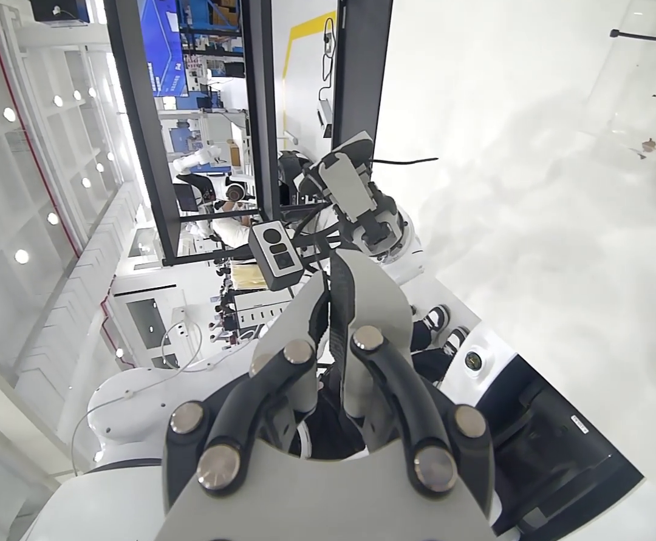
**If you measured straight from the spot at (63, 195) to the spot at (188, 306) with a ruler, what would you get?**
About 2309 millimeters, straight-line.

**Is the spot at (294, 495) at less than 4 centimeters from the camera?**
nope

